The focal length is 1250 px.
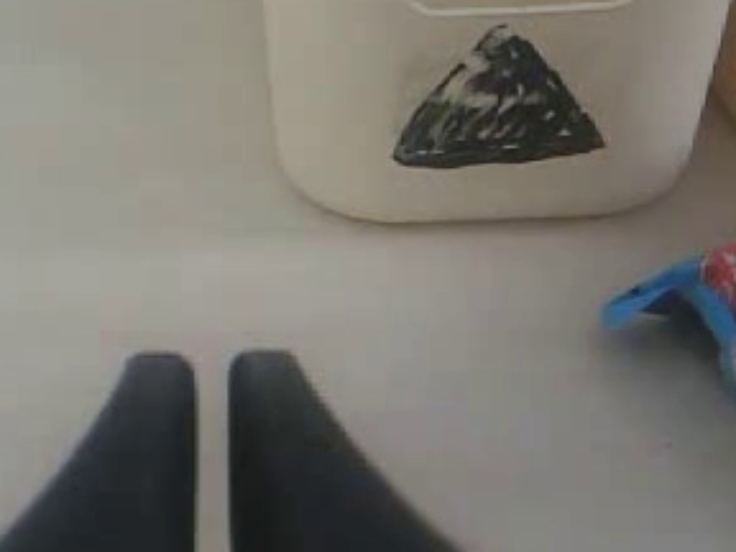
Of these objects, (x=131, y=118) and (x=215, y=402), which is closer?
(x=215, y=402)

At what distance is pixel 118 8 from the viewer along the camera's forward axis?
2.021 feet

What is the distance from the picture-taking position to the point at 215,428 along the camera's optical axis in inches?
4.09

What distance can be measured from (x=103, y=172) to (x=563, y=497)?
22.7 cm

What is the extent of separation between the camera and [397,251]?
0.460 m

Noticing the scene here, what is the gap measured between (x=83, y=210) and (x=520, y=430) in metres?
0.187

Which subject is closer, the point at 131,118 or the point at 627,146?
the point at 627,146

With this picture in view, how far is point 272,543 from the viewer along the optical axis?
82 millimetres

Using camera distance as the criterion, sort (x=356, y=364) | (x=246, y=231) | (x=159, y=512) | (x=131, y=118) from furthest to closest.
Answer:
(x=131, y=118) → (x=246, y=231) → (x=356, y=364) → (x=159, y=512)

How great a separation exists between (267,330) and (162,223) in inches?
2.92

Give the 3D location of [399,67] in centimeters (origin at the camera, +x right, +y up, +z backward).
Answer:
(1.1, 6.9, -41.9)

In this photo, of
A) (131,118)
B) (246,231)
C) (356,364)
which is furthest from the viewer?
(131,118)

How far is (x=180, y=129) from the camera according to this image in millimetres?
525

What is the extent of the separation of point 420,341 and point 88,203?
145mm

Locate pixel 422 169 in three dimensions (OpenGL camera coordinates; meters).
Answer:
(0.020, 0.038, -0.451)

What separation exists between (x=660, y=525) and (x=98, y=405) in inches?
6.51

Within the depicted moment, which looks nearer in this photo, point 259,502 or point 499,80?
point 259,502

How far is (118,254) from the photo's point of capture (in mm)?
451

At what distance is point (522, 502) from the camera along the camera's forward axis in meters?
0.367

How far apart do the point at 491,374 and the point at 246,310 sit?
84mm

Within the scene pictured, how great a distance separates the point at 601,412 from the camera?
398 mm

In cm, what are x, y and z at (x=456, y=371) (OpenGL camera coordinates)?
(2.7, -3.0, -41.0)

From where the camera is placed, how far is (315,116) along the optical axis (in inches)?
17.47
